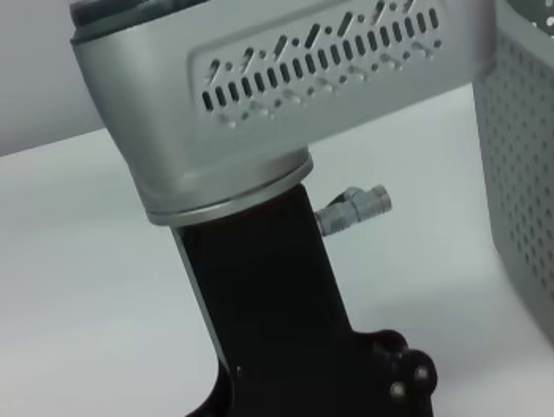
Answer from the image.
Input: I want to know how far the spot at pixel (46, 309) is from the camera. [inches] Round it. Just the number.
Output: 21
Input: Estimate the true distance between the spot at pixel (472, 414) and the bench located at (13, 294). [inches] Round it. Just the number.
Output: 11
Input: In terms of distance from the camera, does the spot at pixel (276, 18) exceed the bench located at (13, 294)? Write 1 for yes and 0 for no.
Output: 0
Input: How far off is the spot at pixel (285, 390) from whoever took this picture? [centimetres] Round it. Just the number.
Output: 30
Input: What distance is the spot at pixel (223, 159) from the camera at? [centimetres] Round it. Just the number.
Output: 27
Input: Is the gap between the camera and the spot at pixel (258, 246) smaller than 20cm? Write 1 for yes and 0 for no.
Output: 0
